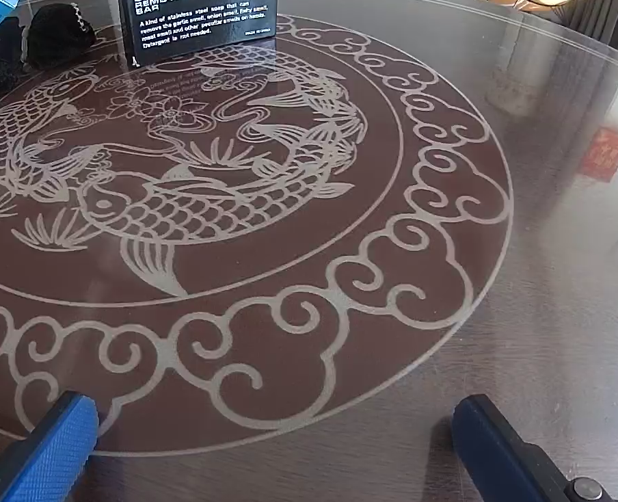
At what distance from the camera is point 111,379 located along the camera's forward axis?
0.12 metres

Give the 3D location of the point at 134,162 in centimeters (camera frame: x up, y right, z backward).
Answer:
(4.2, -8.0, -18.0)

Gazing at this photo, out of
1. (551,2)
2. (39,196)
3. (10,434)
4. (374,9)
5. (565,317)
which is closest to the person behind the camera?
(10,434)

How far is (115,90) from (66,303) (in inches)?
5.97

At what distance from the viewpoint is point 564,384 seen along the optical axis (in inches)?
4.94

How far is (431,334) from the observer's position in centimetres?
13.6

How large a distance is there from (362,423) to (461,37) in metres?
0.34

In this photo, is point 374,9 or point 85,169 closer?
point 85,169

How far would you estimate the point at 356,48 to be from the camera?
0.27 metres

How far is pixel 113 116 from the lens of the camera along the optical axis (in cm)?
20.4

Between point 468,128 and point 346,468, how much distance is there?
189mm

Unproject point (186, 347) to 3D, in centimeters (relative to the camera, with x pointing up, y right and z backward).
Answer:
(-3.0, -3.8, -12.6)

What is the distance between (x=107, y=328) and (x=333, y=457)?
0.273 ft

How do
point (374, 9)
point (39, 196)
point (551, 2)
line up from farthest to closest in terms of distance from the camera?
point (551, 2)
point (374, 9)
point (39, 196)

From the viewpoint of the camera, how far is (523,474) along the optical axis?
72 mm

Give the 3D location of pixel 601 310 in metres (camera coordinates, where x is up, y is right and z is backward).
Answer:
(-0.023, 0.127, -0.148)

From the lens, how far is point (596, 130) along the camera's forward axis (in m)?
0.25

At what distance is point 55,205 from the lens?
0.16m

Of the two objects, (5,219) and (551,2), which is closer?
(5,219)

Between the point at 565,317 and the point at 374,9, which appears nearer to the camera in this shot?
the point at 565,317

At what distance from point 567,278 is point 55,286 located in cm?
20.6

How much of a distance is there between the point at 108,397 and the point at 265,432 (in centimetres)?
4.9

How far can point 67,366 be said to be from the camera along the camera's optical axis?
0.12 meters
